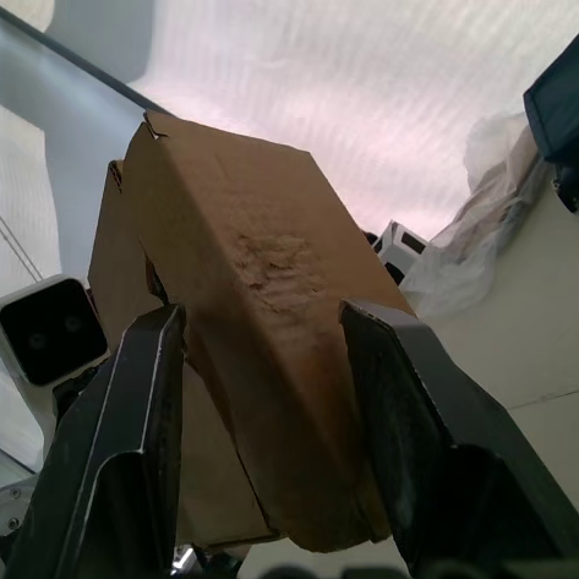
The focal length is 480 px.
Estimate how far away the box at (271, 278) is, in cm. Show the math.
Physical span: about 9.2 cm
Edges: (195, 123), (381, 504)
Apparent span = sqrt((381 - 195)^2 + (504 - 123)^2) = 424 px
Depth = focal length * physical span / apparent span = 480 * 9.2 / 424 = 10.4 cm
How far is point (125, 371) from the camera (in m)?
0.072
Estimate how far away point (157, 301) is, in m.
0.128
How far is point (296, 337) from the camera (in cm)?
9.4
